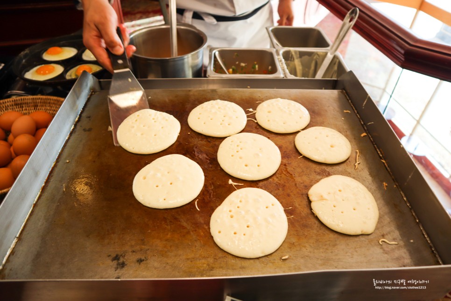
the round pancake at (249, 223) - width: 12.1 cm
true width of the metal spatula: 7.3 cm
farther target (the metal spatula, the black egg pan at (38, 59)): The black egg pan
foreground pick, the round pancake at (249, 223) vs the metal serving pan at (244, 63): The round pancake
